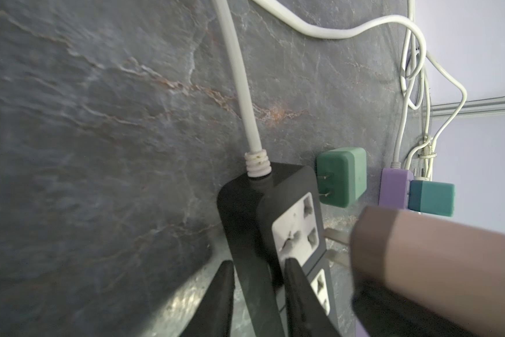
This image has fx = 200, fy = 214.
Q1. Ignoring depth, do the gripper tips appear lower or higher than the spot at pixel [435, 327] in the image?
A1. Higher

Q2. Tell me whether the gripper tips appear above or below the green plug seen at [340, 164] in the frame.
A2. Below

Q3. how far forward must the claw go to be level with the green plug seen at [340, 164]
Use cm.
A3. About 7.2 cm

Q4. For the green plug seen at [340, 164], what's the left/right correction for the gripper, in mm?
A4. Right by 68 mm

